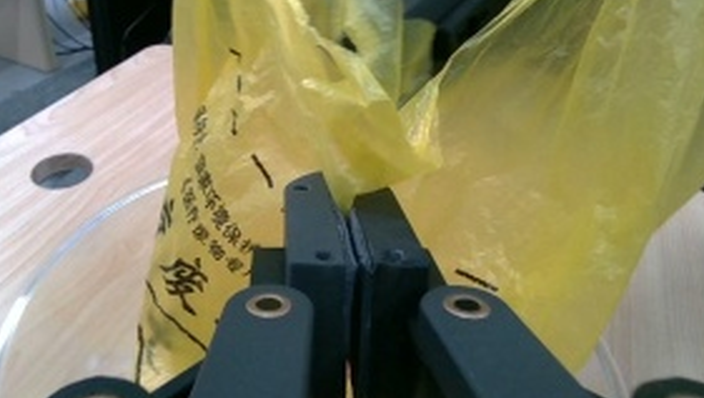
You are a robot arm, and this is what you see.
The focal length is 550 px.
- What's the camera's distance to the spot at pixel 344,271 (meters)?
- 0.080 m
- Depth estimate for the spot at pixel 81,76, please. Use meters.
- 1.826 m
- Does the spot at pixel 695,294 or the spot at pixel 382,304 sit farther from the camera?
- The spot at pixel 695,294
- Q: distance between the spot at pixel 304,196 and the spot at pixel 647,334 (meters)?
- 0.360 m
